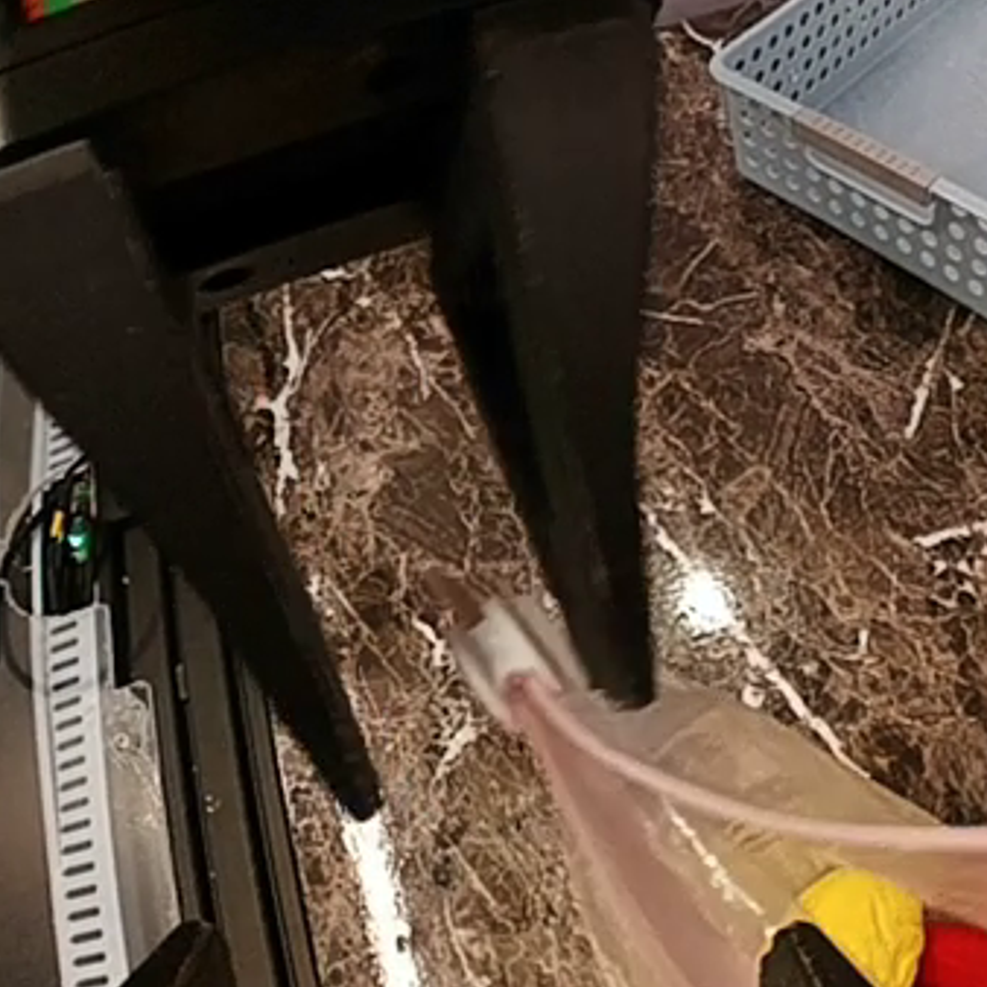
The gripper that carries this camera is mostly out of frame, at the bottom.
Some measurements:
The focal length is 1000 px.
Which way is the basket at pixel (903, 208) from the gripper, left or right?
right
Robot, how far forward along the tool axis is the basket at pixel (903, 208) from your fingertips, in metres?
0.392
